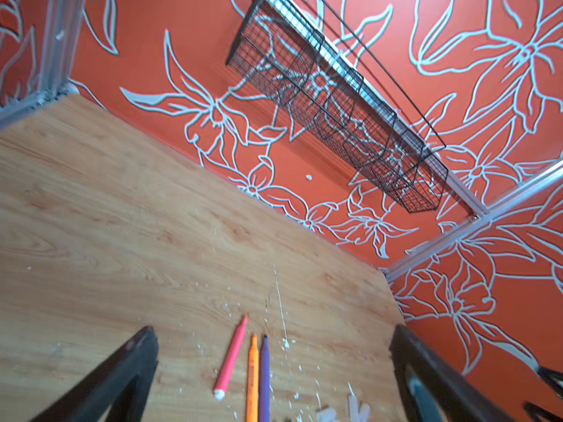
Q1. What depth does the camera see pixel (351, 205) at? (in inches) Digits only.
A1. 30.1

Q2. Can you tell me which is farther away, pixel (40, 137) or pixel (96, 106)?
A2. pixel (96, 106)

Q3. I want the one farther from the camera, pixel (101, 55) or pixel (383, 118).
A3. pixel (383, 118)

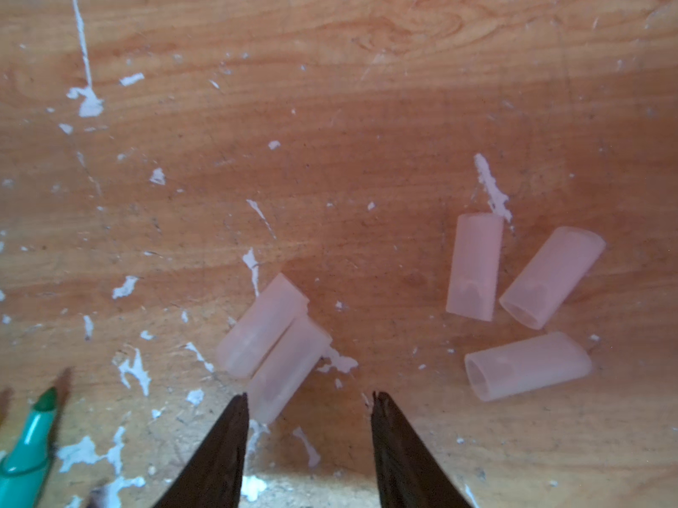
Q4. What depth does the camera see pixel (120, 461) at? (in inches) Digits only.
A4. 4.1

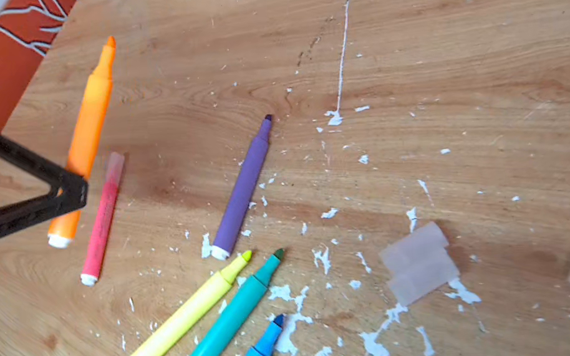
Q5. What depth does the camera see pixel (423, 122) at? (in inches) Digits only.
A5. 12.5

